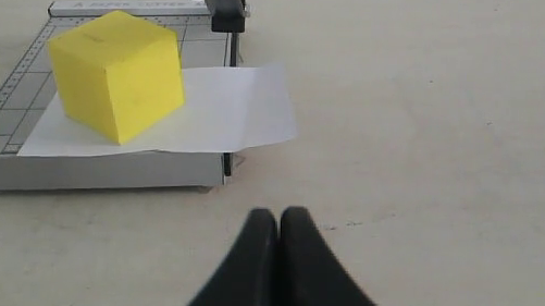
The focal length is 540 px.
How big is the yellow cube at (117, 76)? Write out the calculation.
Physical span: about 8.9 cm
Edges: (62, 100), (178, 51)
Apparent span = sqrt((178 - 62)^2 + (100 - 51)^2) = 126 px
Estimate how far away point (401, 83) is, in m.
0.49
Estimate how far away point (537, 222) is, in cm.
36.0
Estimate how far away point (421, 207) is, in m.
0.37
